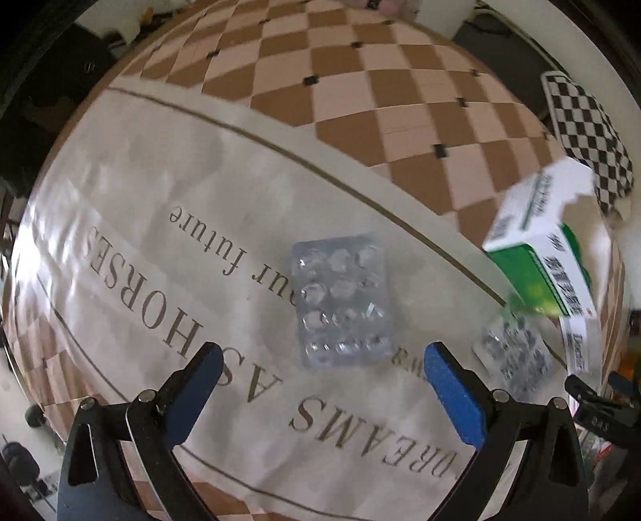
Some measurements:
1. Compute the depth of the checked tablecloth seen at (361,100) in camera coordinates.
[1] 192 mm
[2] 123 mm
1
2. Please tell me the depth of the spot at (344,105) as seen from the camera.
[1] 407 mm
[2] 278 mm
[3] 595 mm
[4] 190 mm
4
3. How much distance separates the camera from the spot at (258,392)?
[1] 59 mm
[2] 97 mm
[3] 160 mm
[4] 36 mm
3
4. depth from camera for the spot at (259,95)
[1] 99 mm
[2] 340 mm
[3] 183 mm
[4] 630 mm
3
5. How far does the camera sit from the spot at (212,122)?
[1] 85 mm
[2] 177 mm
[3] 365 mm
2
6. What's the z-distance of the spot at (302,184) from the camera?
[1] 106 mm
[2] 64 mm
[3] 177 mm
3
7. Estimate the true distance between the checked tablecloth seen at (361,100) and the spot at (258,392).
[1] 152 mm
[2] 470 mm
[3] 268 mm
3
